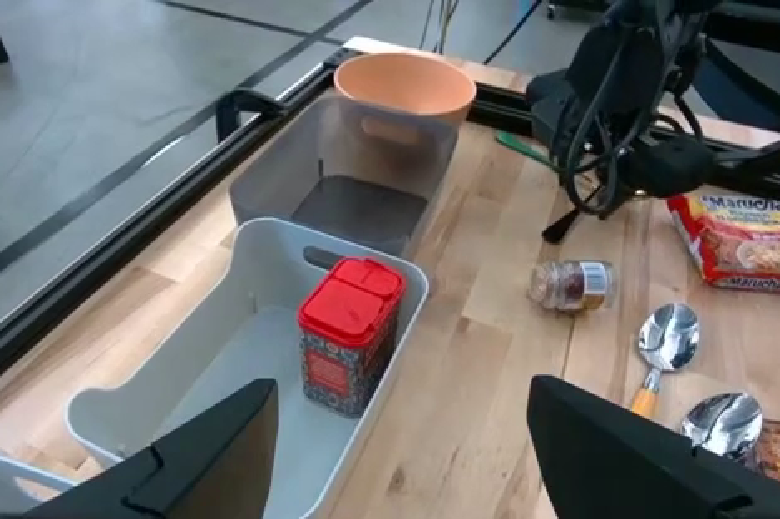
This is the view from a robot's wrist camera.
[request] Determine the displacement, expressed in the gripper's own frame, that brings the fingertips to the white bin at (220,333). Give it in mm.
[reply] left by 109 / down by 96 / forward by 259
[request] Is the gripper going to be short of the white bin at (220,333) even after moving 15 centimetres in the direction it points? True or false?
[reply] True.
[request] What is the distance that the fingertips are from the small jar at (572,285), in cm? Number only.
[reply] 35.7
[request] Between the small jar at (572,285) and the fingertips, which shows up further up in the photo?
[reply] The small jar at (572,285).
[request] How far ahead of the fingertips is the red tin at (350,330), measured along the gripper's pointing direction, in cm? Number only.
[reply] 18.5
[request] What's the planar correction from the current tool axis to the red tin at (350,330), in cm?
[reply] left by 1.5 / down by 6.2
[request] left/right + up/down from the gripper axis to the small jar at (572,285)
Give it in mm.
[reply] right by 160 / down by 76
